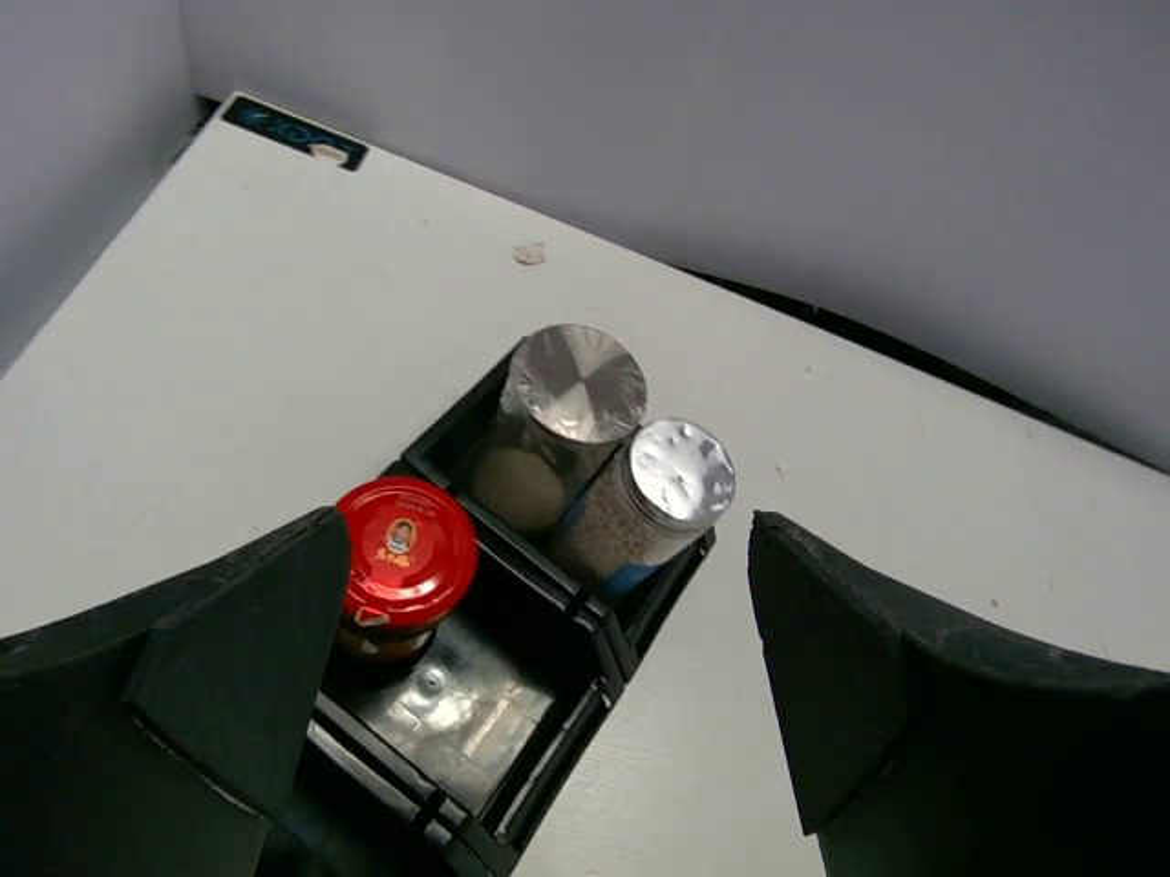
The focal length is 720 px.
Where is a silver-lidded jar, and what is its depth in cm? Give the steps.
Position in the image: (574, 391)
Endpoints: (505, 384), (600, 466)
Span in pixels = √((600 - 505)² + (466 - 384)²) = 125 px
Physical span ≈ 6.2 cm
Distance from the camera = focal length × physical span / span in pixels = 720 × 6.2 / 125 = 35.7 cm
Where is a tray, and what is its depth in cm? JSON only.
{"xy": [445, 452], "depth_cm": 41.0}
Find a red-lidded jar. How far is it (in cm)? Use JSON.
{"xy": [412, 538], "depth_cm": 30.4}
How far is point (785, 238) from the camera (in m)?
0.63
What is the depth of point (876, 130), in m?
0.53
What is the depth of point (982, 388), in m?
0.72
